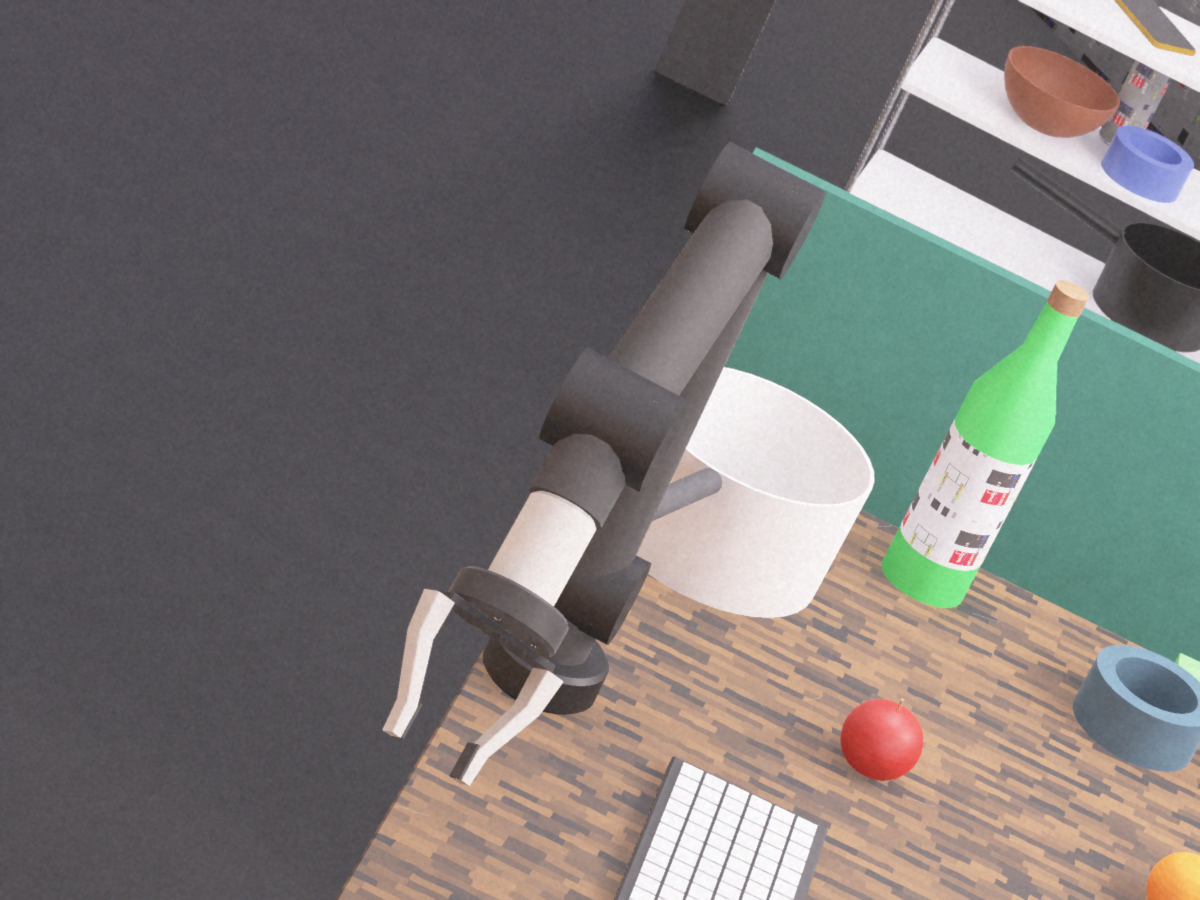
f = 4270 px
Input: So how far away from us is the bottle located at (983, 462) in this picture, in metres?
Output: Approximately 3.56 m
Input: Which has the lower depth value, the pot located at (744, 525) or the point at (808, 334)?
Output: The pot located at (744, 525)
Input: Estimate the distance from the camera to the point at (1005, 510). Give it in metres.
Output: Approximately 3.60 m
